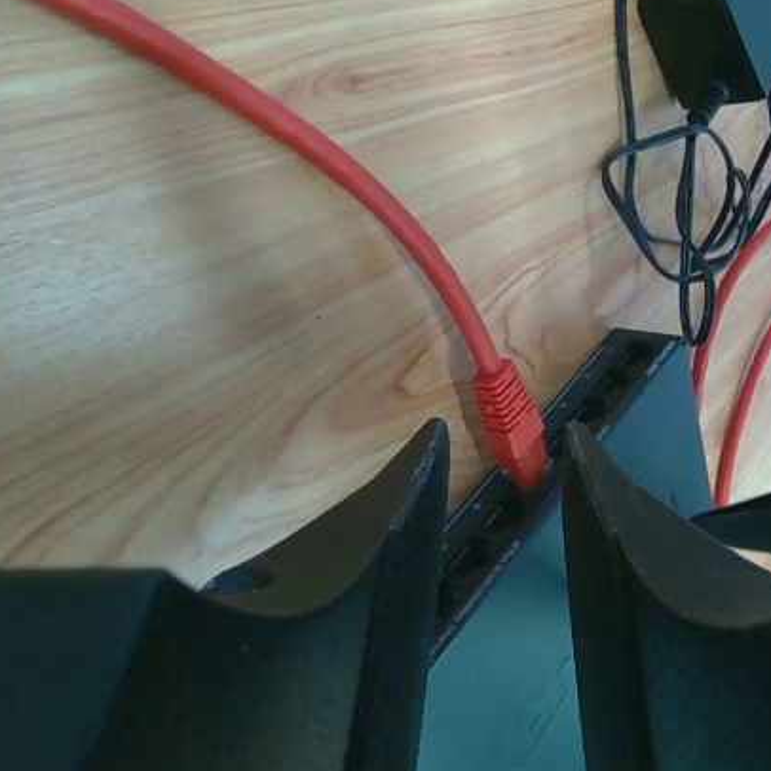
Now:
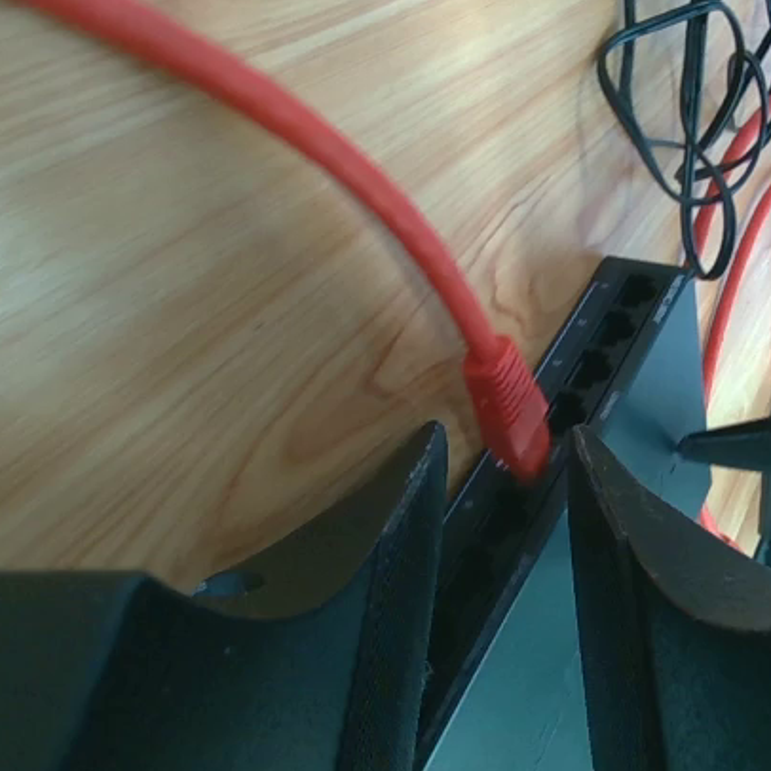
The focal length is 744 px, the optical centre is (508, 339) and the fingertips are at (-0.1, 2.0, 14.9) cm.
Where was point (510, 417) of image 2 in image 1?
[510, 424]
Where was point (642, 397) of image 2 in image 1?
[637, 441]
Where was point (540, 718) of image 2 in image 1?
[531, 712]
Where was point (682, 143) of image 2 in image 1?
[680, 238]
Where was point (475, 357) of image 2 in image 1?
[482, 372]
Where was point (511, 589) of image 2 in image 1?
[503, 565]
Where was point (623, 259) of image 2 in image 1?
[628, 330]
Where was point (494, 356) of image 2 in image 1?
[497, 371]
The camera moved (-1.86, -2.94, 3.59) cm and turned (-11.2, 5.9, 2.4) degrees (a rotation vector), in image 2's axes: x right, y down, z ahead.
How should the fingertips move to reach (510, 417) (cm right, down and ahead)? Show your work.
In image 1: (510, 424)
Lens distortion: small
Without the rotation = (510, 424) rotated by (11.2, -5.9, -2.4) degrees = (434, 279)
Parallax in y = 279 − 417 = -138 px
Pixels from centre = 279 − 339 = -60 px
Depth = (focal length × move down − pixels from centre × move ahead) ÷ parallax = (744 × (-2.94) − (-60) × 3.59) ÷ (-138) = (-2187.36 − (-215.4)) ÷ (-138) = -1971.96 ÷ (-138) = 14.3 cm
Right of the camera = (x − centre x) × depth ÷ focal length = (510 − 508) × 14.3 ÷ 744 = 0.0 cm
Down from the camera = (y − centre y) × depth ÷ focal length = (417 − 339) × 14.3 ÷ 744 = 1.5 cm
Offset = (right, down, depth) − fingertips = (0.0, 1.5, 14.3) − (-0.1, 2.0, 14.9) = (0.1, -0.5, -0.6) cm
Between the fingers? yes
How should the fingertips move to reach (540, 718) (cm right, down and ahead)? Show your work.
In image 1: (531, 712)
Lens distortion: small
Without the rotation = (531, 712) rotated by (11.2, -5.9, -2.4) degrees = (467, 545)
Parallax in y = 545 − 718 = -173 px
Pixels from centre = 545 − 339 = 206 px
Depth = (focal length × move down − pixels from centre × move ahead) ÷ parallax = (744 × (-2.94) − 206 × 3.59) ÷ (-173) = (-2187.36 − 739.54) ÷ (-173) = -2926.9 ÷ (-173) = 16.9 cm
Right of the camera = (x − centre x) × depth ÷ focal length = (540 − 508) × 16.9 ÷ 744 = 0.7 cm
Down from the camera = (y − centre y) × depth ÷ focal length = (718 − 339) × 16.9 ÷ 744 = 8.6 cm
Offset = (right, down, depth) − fingertips = (0.7, 8.6, 16.9) − (-0.1, 2.0, 14.9) = (0.8, 6.6, 2.0) cm
Between the fingers? no
